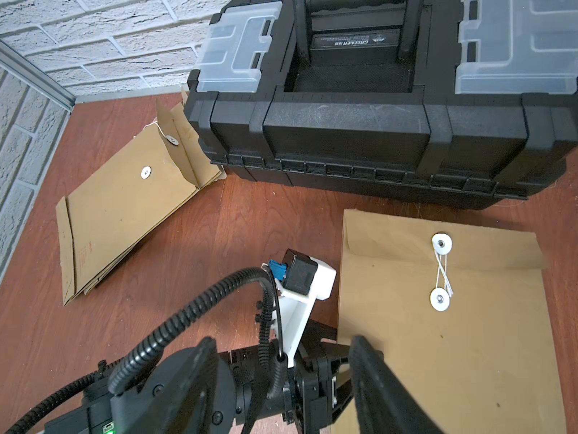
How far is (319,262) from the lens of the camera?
231 mm

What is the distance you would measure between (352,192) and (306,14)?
0.22 meters

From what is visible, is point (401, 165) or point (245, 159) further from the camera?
point (245, 159)

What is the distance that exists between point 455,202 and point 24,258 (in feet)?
2.72

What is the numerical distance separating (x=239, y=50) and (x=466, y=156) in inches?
10.57

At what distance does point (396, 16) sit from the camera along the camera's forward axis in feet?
0.78

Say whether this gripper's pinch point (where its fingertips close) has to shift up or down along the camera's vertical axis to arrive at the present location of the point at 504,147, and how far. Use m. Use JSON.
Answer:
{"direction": "up", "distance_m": 0.105}

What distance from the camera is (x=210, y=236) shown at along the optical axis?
429 mm

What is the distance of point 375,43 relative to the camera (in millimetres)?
245

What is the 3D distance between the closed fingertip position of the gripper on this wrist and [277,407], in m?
0.16

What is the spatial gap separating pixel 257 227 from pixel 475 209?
0.32m

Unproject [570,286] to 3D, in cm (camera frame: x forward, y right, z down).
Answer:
(29.8, 33.7, 7.7)

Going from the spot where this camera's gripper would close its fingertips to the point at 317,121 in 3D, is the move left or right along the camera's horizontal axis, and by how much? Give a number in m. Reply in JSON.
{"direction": "right", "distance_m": 0.029}

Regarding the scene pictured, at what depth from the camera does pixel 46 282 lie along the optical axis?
491 mm

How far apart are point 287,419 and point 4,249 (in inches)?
30.39

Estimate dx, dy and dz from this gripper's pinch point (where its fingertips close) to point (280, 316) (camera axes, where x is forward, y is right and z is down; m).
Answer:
(0.119, -0.007, 0.032)

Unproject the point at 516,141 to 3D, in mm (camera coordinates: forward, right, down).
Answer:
(201, 186, -58)

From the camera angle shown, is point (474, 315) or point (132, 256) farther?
point (132, 256)

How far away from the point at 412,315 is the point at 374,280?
59 millimetres

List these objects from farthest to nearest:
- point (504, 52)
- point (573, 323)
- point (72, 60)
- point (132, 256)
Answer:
point (72, 60), point (132, 256), point (573, 323), point (504, 52)

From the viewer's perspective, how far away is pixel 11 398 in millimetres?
438

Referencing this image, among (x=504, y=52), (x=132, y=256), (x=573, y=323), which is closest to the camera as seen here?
(x=504, y=52)

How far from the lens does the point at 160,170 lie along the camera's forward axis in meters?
0.46

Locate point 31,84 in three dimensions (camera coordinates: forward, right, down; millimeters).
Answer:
(606, -661, -319)

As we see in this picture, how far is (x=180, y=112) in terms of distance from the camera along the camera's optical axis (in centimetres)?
51.5

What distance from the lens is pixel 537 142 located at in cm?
19.4
